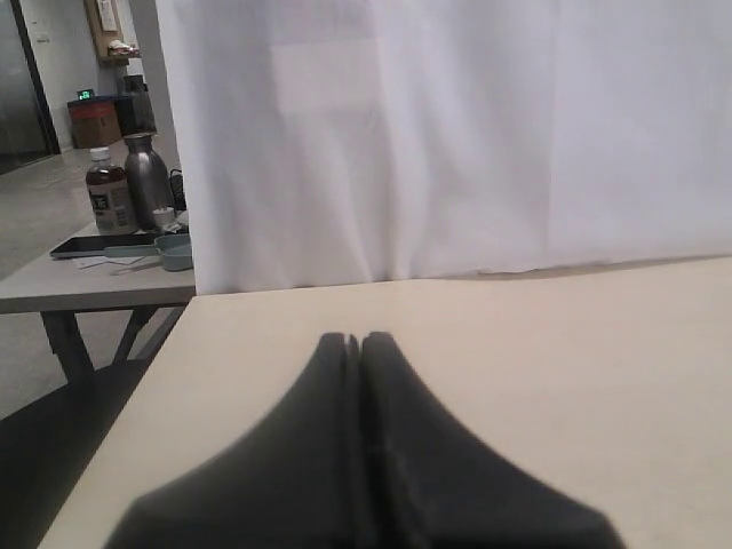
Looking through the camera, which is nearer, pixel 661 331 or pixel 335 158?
pixel 661 331

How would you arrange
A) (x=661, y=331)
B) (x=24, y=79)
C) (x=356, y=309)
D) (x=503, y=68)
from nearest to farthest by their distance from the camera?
(x=661, y=331) < (x=503, y=68) < (x=356, y=309) < (x=24, y=79)

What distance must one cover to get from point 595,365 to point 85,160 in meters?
5.209

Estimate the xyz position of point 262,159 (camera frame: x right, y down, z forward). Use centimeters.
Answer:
(-12.3, -10.8, 68.3)

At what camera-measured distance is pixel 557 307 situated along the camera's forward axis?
24.57 inches

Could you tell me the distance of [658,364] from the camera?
1.666ft

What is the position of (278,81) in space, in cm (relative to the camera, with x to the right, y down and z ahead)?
(-9.8, -19.2, 65.1)

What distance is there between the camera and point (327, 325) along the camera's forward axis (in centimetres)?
63.5

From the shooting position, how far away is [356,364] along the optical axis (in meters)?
0.099

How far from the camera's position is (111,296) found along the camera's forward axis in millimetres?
828

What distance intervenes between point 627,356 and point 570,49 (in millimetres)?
327

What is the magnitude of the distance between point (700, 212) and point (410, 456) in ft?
2.390

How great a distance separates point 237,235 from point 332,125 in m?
0.186

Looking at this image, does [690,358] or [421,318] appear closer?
[690,358]

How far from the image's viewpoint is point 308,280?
0.736m

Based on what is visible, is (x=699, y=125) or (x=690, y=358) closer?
(x=690, y=358)

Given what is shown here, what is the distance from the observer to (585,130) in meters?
0.642

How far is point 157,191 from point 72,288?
30.3 centimetres

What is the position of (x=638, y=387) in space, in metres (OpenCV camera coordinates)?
(0.233, 0.117, 0.481)

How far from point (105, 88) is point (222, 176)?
5.093m

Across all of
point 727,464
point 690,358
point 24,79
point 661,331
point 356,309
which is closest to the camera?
point 727,464

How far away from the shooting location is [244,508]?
2.14 inches

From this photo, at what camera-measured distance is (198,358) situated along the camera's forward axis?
596 mm
